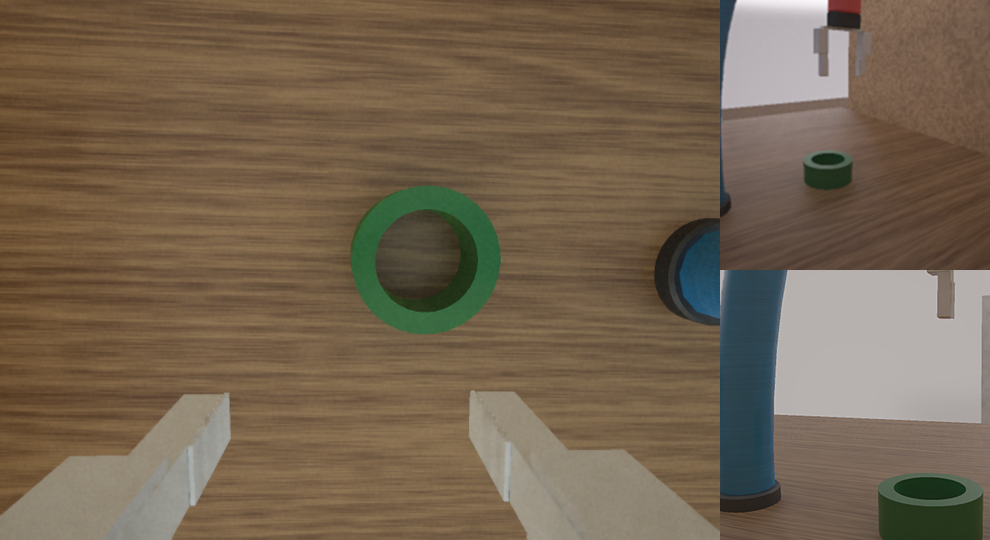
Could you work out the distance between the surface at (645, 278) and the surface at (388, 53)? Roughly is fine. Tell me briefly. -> approx 29 centimetres
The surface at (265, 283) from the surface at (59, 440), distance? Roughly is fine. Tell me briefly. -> Estimated: 22 centimetres.
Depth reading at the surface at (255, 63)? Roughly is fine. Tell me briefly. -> Approximately 36 centimetres.
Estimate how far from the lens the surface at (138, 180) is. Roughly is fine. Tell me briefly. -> Approximately 36 centimetres.
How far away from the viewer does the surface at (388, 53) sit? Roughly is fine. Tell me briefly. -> Depth: 36 centimetres.
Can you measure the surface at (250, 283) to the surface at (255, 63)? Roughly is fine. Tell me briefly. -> Around 17 centimetres.
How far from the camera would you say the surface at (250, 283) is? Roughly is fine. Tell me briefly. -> 38 centimetres from the camera.
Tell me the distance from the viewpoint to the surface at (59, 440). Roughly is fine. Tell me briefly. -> About 39 centimetres.
